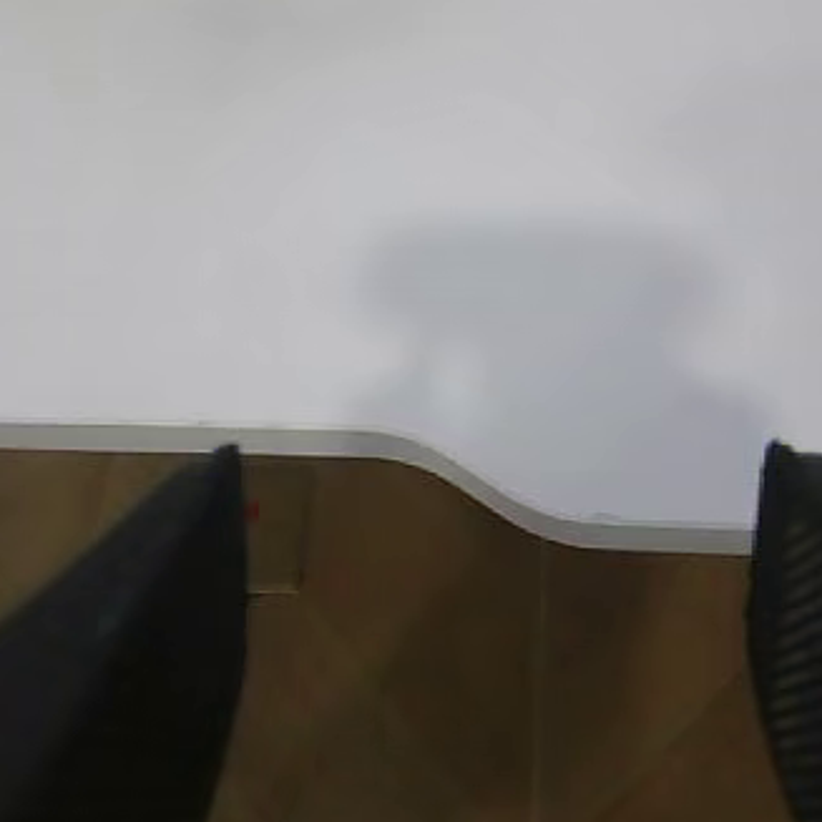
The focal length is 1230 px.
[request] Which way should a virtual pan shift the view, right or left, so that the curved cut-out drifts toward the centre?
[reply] right
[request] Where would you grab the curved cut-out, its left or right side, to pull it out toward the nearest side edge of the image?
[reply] right
